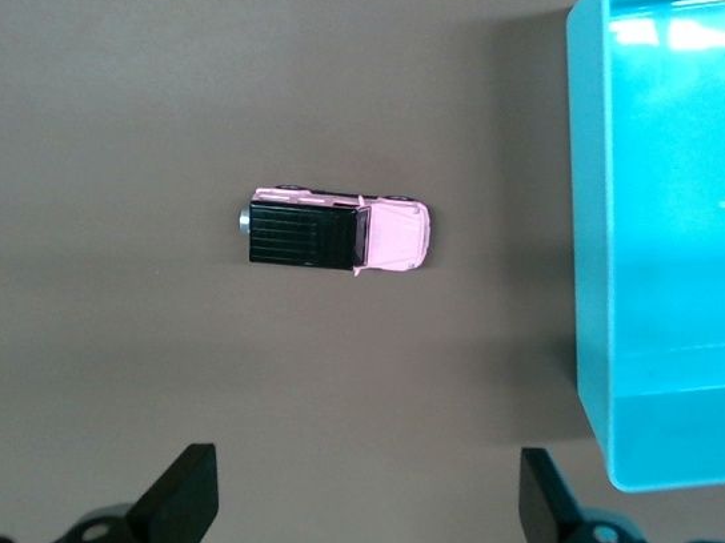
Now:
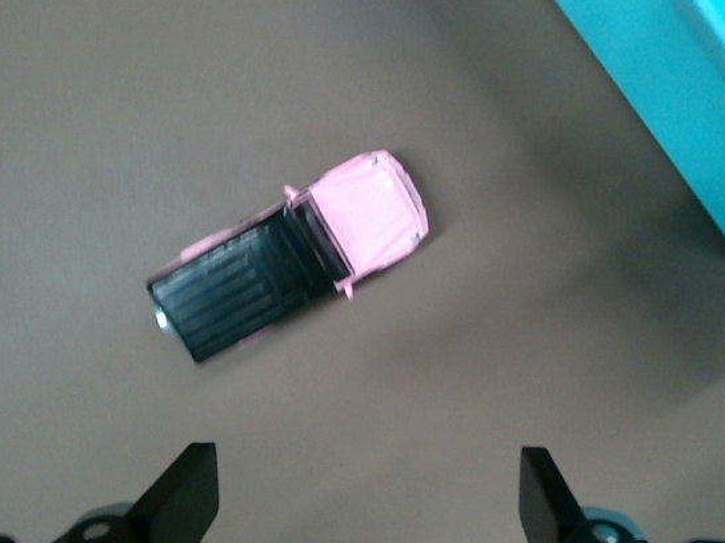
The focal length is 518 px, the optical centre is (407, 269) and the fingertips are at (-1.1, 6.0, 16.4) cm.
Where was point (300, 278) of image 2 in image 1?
[337, 253]
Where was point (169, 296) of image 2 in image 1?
[259, 212]
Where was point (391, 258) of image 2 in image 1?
[390, 268]
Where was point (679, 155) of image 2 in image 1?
[581, 315]
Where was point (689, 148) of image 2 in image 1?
[586, 318]
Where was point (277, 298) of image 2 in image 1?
[318, 256]
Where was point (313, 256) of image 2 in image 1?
[353, 245]
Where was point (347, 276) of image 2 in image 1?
[361, 264]
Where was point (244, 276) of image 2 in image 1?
[309, 232]
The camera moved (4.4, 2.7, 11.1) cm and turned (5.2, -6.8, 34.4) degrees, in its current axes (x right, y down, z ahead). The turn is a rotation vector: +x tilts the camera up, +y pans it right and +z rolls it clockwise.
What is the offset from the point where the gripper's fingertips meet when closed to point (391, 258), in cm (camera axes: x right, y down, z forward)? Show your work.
Same point in image 1: (390, 268)
Lens distortion: small
Without the rotation = (390, 268) rotated by (-5.2, 6.8, -34.4) degrees = (464, 304)
Disparity in x = 464 - 391 = 73 px
Pixels from centre = 464 - 407 = 57 px
Depth = (focal length · move right - pixels from centre · move ahead) / disparity = (518 · 4.4 - 57 · 11.1) / 73 = (2279.2 - 632.7) / 73 = 1646.5 / 73 = 22.6 cm
Right of the camera = (x - centre x) · depth / focal length = (391 - 407) · 22.6 / 518 = -0.7 cm
Down from the camera = (y - centre y) · depth / focal length = (258 - 269) · 22.6 / 518 = -0.5 cm
From the fingertips = (right, down, depth) - fingertips = (-0.7, -0.5, 22.6) - (-1.1, 6.0, 16.4) = (0.4, -6.5, 6.2) cm
Is that point where the fingertips would close? no
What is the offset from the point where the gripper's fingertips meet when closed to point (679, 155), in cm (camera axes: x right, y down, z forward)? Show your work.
Same point in image 1: (581, 315)
Lens distortion: small
Without the rotation = (581, 315) rotated by (-5.2, 6.8, -34.4) degrees = (659, 232)
Disparity in y = 232 - 155 = 77 px
Pixels from centre = 232 - 269 = -37 px
Depth = (focal length · move down - pixels from centre · move ahead) / disparity = (518 · 2.7 - (-37) · 11.1) / 77 = (1398.6 - (-410.7)) / 77 = 1809.3 / 77 = 23.5 cm
Right of the camera ≈ 12.5 cm
Down from the camera ≈ -5.3 cm
From the fingertips = (right, down, depth) - fingertips = (12.5, -5.3, 23.5) - (-1.1, 6.0, 16.4) = (13.6, -11.3, 7.1) cm
Is that point where the fingertips would close? no
